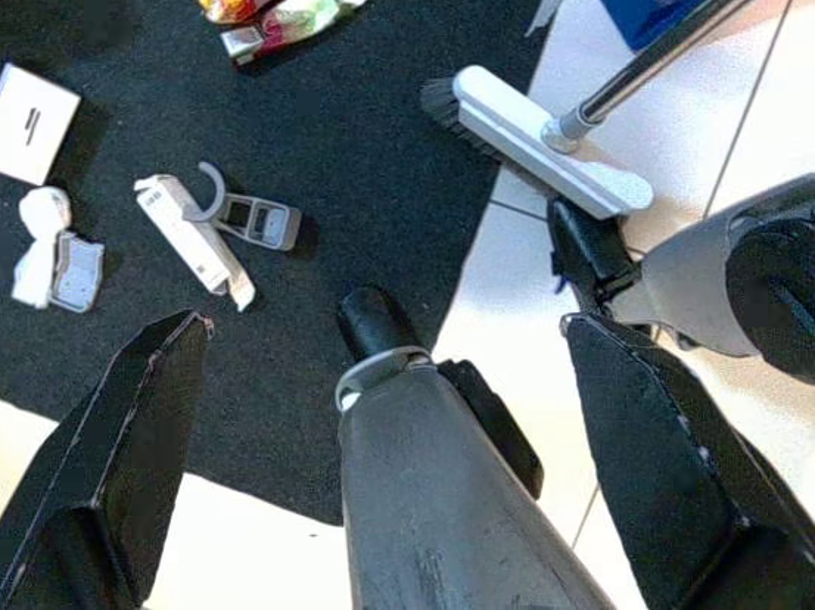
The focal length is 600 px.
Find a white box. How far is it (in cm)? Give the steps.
Position in the image: (27, 124)
Endpoints: (2, 175), (44, 79)
Span in pixels = √((44 − 2)² + (175 − 79)²) = 105 px
Actual span ≈ 10.4 cm
Depth = focal length × actual span ÷ span in pixels = 600 × 10.4 ÷ 105 = 59.4 cm
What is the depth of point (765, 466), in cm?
7.1
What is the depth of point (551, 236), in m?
0.635
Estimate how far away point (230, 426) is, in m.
0.669
